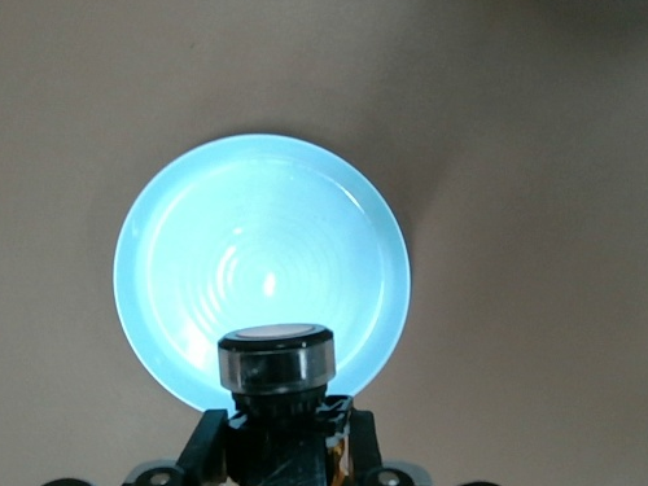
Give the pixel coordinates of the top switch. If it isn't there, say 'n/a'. n/a
